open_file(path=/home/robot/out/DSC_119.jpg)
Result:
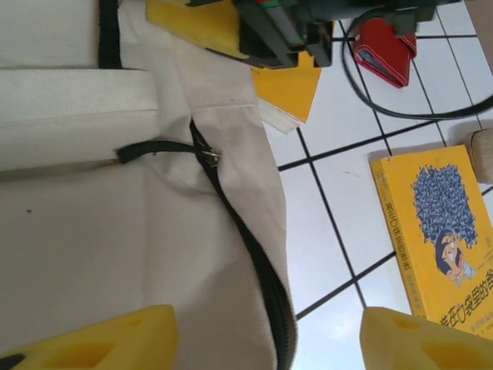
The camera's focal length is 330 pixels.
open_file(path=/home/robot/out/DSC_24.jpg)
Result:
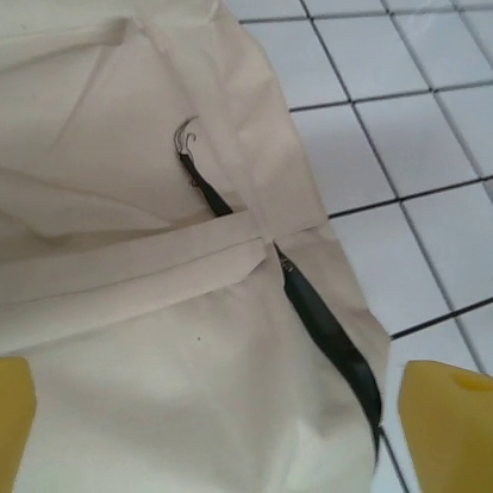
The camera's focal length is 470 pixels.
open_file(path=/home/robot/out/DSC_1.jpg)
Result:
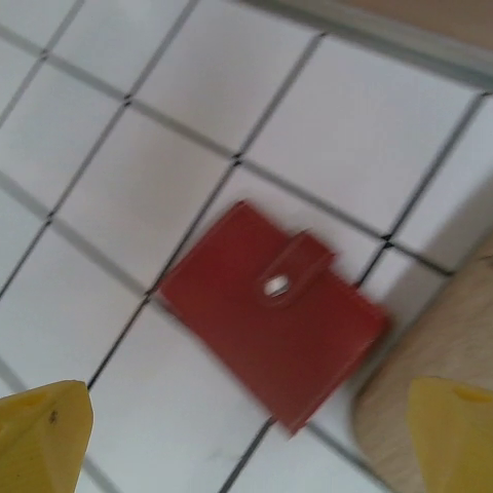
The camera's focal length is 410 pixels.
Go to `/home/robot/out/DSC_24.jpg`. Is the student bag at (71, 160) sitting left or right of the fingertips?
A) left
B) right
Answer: A) left
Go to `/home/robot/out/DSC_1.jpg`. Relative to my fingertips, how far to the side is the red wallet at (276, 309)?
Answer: 16 mm right
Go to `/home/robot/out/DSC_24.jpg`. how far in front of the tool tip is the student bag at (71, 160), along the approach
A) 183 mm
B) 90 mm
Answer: A) 183 mm
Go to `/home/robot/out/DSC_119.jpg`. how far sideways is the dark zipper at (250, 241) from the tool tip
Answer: 10 mm left
